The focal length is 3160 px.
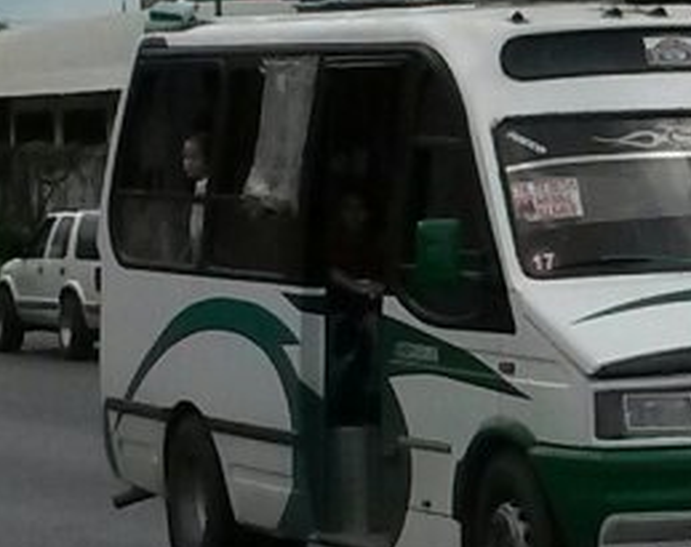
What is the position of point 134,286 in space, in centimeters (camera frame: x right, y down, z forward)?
(-107, 7, 1624)

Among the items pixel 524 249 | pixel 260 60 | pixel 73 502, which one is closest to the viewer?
pixel 524 249

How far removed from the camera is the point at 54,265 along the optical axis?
115 ft

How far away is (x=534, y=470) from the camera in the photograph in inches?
482

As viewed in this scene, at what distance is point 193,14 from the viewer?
16.8m

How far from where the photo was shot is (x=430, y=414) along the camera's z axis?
13187 millimetres

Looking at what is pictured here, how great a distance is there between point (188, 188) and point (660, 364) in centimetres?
439

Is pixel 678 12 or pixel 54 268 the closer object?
pixel 678 12

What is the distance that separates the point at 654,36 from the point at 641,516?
2577 mm

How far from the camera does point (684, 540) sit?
39.0 ft

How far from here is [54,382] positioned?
3057 cm

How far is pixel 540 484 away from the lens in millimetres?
12213

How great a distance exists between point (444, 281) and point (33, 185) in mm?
48705

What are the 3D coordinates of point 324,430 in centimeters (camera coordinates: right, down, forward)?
(-9, 70, 1416)

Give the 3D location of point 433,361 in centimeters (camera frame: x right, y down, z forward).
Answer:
(37, 37, 1316)

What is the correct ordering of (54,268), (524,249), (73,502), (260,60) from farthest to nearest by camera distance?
1. (54,268)
2. (73,502)
3. (260,60)
4. (524,249)

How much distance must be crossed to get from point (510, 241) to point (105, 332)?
4.32 metres

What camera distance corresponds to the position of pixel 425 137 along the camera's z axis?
13581 millimetres

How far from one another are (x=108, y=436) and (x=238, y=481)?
74.7 inches

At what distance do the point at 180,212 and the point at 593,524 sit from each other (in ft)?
14.8

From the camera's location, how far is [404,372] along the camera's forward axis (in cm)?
1343

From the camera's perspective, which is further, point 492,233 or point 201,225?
point 201,225

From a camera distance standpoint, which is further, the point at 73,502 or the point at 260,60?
the point at 73,502
